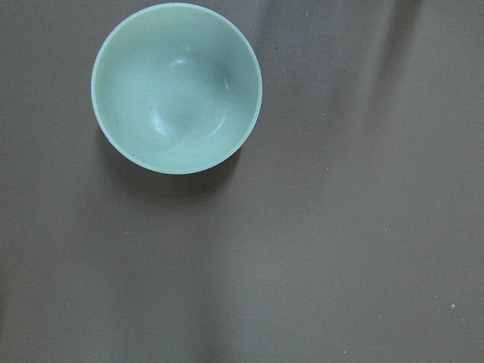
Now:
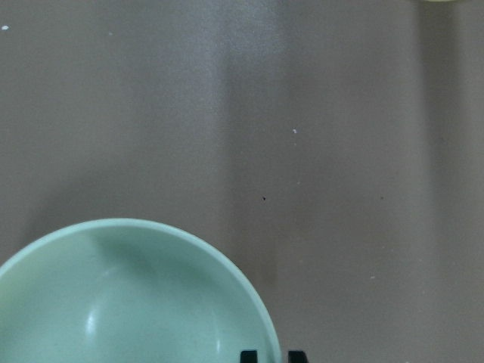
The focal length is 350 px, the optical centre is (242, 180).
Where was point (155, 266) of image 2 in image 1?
[204, 62]
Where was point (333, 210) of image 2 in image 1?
[314, 70]
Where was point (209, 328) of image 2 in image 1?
[222, 108]
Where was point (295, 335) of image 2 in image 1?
[269, 132]
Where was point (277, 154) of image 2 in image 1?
[293, 26]
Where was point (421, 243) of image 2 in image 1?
[359, 106]
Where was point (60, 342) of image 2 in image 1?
[141, 84]
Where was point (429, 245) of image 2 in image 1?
[363, 108]
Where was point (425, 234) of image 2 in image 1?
[363, 101]
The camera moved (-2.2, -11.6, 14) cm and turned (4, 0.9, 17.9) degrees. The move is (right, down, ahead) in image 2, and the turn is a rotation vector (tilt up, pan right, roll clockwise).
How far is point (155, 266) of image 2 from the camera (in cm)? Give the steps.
Same point in image 1: (204, 62)
Lens distortion: small
Without the rotation = (204, 62) rotated by (-4, -0.9, -17.9) degrees = (169, 106)
Parallax in y = 106 - 266 = -160 px
Pixels from centre = 106 - 180 = -74 px
Depth = (focal length * move down - pixels from centre * move ahead) / parallax = (350 * (-11.6) - (-74) * 14) / (-160) = (-4060 - (-1036)) / (-160) = -3024 / (-160) = 18.9 cm
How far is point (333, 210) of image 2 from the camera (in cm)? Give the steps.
Same point in image 1: (314, 70)
Lens distortion: small
Without the rotation = (314, 70) rotated by (-4, -0.9, -17.9) degrees = (274, 81)
Parallax in y = 81 - 210 = -129 px
Pixels from centre = 81 - 180 = -99 px
Depth = (focal length * move down - pixels from centre * move ahead) / parallax = (350 * (-11.6) - (-99) * 14) / (-129) = (-4060 - (-1386)) / (-129) = -2674 / (-129) = 20.7 cm
